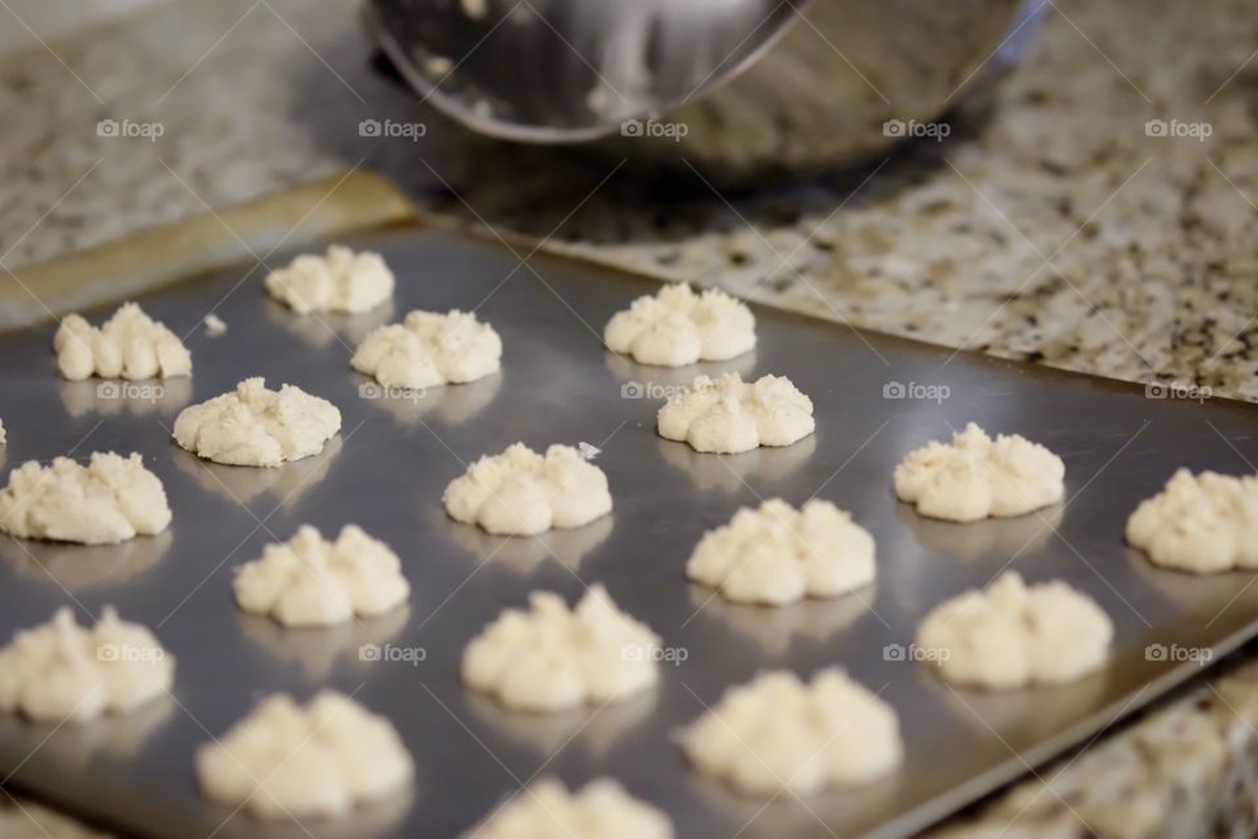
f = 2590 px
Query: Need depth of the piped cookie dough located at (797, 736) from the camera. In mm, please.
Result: About 449 mm from the camera.
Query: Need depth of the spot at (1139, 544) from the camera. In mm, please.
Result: About 521 mm from the camera.
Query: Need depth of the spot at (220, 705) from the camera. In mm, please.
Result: About 480 mm from the camera.
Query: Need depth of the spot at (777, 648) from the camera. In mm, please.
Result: About 492 mm from the camera.
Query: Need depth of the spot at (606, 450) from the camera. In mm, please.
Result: About 579 mm from the camera.
